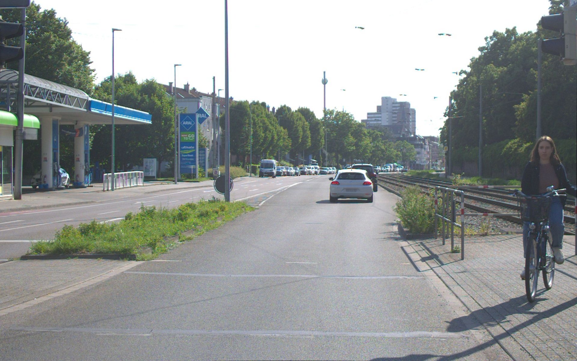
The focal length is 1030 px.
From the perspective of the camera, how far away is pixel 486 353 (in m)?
8.42

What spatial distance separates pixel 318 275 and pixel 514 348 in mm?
5675

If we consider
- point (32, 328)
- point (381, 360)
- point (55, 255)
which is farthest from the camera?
point (55, 255)

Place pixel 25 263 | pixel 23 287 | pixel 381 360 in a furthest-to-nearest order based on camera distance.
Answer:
1. pixel 25 263
2. pixel 23 287
3. pixel 381 360

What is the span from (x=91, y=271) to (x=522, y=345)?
7015mm

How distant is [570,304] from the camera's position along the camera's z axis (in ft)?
35.4

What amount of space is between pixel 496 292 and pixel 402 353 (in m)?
4.03

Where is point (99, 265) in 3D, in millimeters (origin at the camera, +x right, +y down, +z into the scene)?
(-2671, 1251, 14682)

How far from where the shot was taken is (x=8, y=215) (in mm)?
26318

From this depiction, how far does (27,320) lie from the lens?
9.83m

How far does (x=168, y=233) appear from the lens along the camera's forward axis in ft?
62.5

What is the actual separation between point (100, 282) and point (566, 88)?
7051 centimetres

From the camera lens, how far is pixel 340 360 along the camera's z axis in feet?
26.5

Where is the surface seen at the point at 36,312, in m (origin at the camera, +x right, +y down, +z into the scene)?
(-2.52, 1.35, 10.35)

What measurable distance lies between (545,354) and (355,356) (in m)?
1.51

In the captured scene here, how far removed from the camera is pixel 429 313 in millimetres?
10584

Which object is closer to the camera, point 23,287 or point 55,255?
point 23,287

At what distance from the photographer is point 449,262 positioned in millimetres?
15818

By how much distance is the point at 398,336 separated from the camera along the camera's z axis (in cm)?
918

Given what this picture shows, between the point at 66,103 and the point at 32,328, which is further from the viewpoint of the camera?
the point at 66,103

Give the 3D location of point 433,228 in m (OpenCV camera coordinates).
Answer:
(2.98, 1.04, 20.93)

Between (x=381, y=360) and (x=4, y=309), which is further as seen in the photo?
(x=4, y=309)

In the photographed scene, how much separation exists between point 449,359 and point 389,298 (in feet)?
11.9
